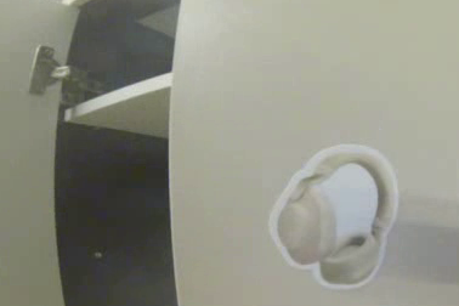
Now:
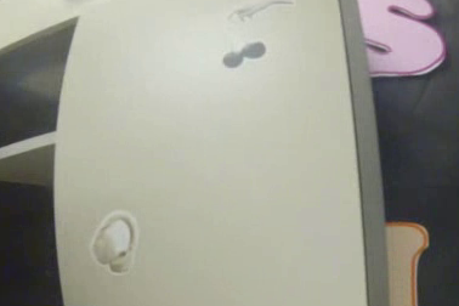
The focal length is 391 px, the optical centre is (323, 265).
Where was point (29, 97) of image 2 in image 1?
[153, 33]
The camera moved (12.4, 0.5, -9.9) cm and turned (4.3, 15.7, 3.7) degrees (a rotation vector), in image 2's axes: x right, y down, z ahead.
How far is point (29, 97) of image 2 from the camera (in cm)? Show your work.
Same point in image 1: (153, 33)
Lens distortion: too large to triangulate
Depth by eye ≈ 43.5 cm
